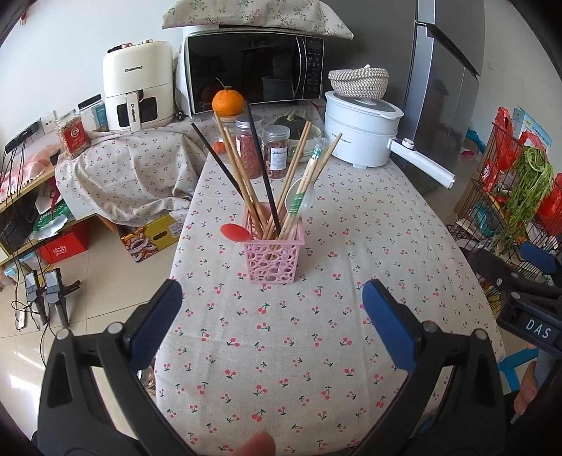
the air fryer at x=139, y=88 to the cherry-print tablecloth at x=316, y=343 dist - 717 mm
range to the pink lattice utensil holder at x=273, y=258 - 275 mm
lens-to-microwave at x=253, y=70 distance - 524 mm
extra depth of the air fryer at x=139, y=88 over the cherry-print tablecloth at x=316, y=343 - 193 mm
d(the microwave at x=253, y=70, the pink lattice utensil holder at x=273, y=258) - 554 mm
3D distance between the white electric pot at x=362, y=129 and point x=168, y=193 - 625 mm
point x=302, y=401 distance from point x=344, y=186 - 456 mm
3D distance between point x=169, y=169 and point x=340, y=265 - 561 mm
